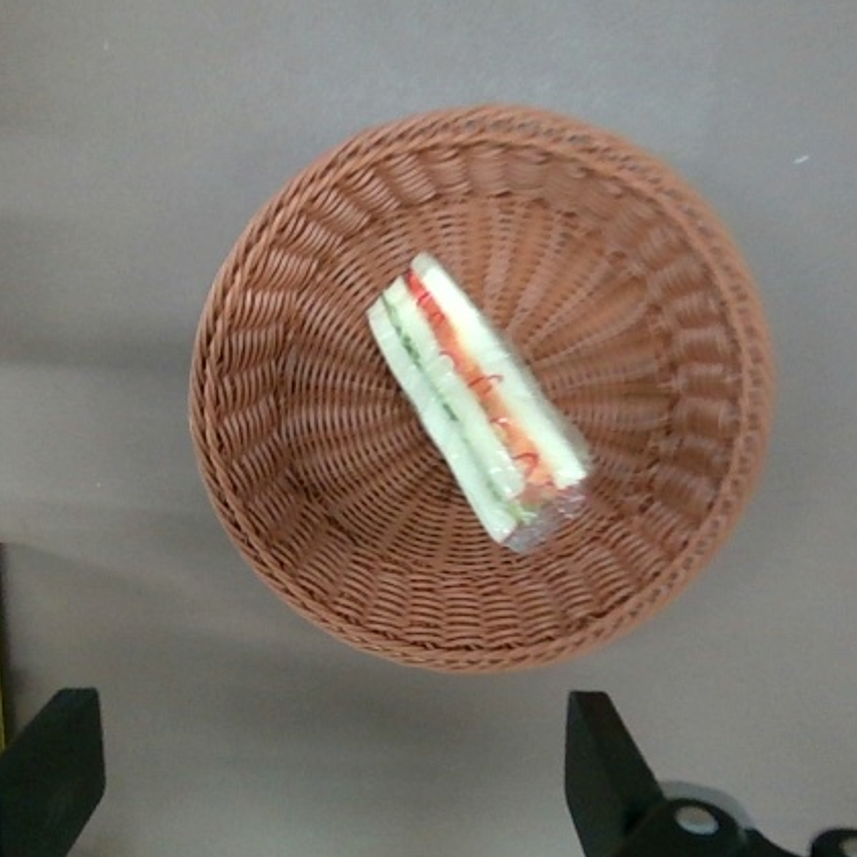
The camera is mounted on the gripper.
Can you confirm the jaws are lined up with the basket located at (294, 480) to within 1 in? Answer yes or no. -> No.
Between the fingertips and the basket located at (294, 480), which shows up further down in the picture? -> The fingertips.
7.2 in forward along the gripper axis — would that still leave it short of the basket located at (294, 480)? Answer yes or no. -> Yes.
